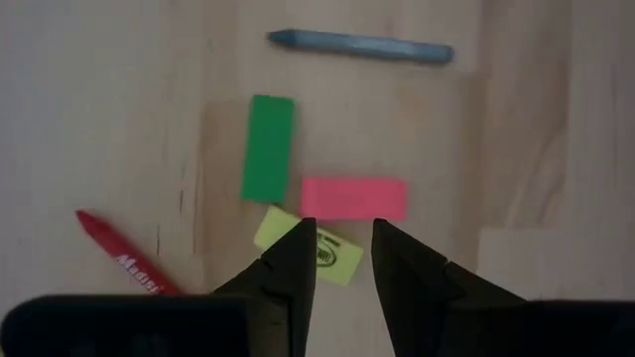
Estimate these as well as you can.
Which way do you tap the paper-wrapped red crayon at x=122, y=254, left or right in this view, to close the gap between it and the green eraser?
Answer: right
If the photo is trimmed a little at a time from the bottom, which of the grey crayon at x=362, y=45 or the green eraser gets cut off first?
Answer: the green eraser
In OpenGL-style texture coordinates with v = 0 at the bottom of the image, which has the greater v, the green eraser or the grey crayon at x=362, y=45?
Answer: the grey crayon
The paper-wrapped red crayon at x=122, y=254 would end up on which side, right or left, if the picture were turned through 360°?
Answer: left
